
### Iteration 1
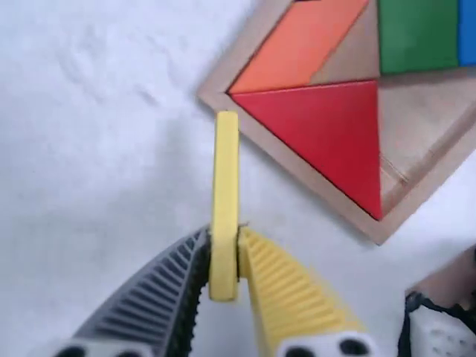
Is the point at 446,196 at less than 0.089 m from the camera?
no

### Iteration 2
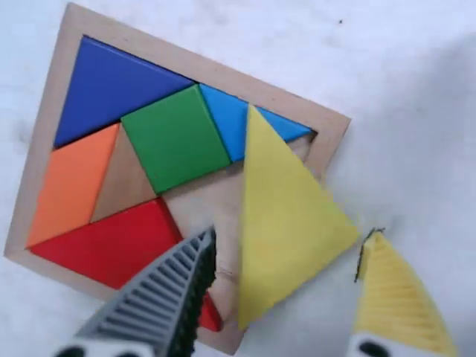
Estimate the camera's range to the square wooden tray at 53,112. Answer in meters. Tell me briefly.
It's about 0.135 m away.

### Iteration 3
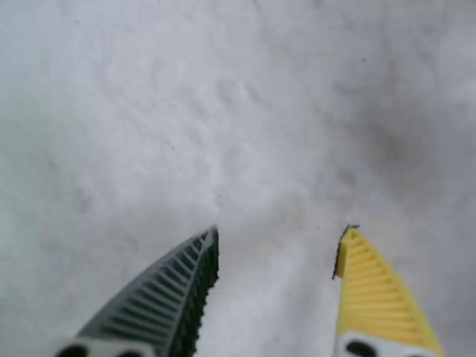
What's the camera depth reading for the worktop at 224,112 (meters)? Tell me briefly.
I'd say 0.148 m.
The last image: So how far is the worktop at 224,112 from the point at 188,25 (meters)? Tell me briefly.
0.039 m
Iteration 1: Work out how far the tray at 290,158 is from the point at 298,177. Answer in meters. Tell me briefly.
The distance is about 0.010 m.
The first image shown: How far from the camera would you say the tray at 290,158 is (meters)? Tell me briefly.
About 0.169 m from the camera.
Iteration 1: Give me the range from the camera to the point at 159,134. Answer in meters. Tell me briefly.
Somewhere near 0.164 m.
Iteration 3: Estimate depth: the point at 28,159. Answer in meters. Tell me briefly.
0.154 m or so.
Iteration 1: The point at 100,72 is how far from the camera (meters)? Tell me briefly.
Looks like 0.157 m.
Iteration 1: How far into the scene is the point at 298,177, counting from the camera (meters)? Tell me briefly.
It's 0.171 m away.
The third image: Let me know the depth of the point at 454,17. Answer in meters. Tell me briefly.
It's about 0.130 m away.
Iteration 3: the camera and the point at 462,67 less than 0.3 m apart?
yes
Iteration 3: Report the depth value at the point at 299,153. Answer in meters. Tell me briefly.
Depth: 0.144 m.
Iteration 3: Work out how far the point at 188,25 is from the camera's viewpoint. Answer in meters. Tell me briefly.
The depth is 0.143 m.
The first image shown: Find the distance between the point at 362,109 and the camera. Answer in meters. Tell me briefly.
That's 0.164 m.
